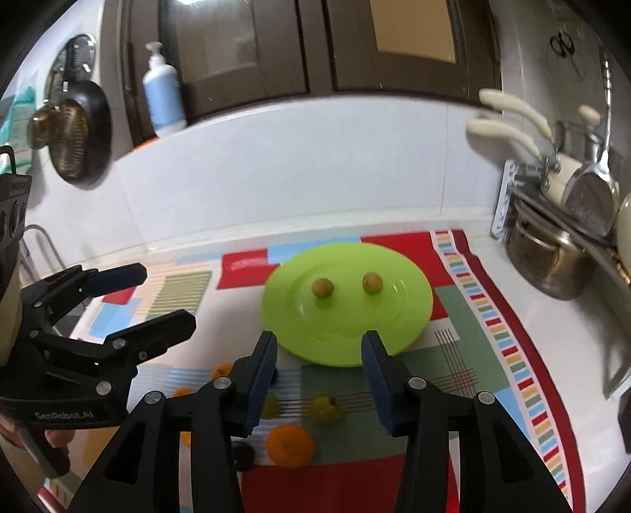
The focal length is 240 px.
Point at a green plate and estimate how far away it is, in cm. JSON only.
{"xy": [409, 315], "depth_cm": 26.7}
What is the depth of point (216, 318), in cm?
31.5
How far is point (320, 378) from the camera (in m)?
0.234
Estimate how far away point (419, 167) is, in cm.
34.7
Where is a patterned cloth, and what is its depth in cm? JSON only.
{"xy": [493, 322], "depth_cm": 25.2}
